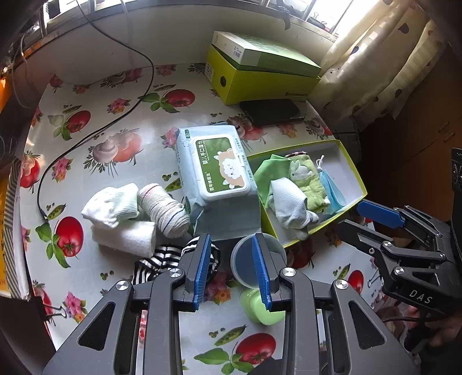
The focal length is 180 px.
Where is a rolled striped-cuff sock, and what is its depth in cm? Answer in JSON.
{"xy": [165, 211], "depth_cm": 20.9}
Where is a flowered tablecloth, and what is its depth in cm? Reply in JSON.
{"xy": [124, 123], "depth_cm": 28.8}
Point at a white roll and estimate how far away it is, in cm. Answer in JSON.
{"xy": [124, 238], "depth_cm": 19.4}
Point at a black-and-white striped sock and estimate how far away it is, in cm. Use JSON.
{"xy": [155, 259], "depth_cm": 20.3}
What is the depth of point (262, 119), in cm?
35.7
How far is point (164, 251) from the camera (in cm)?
21.2
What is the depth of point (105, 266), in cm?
19.9
